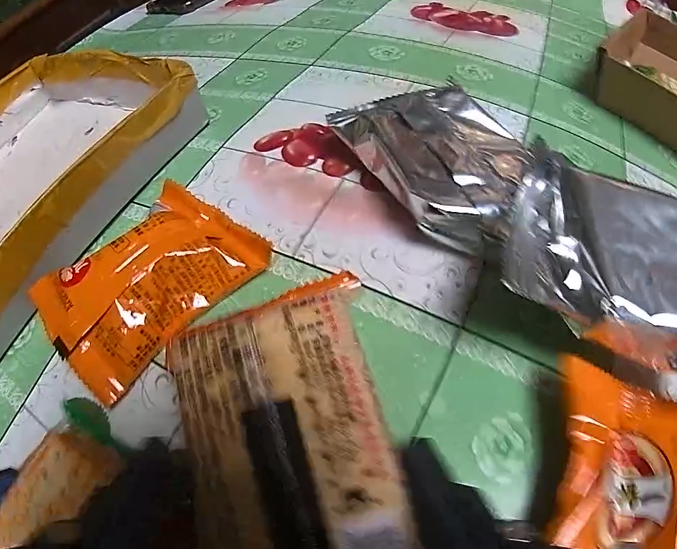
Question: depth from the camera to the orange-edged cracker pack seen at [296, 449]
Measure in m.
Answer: Roughly 0.100 meters from the viewpoint.

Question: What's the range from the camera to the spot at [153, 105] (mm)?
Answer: 182 millimeters.

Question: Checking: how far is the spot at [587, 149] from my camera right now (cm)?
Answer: The spot at [587, 149] sits about 20.0 centimeters away.

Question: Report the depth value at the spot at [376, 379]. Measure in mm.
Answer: It's 136 millimeters away.

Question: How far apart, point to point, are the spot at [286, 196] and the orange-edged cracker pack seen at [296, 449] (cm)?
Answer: Looks like 11.5 centimeters.

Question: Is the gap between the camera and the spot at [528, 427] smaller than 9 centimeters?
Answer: No.

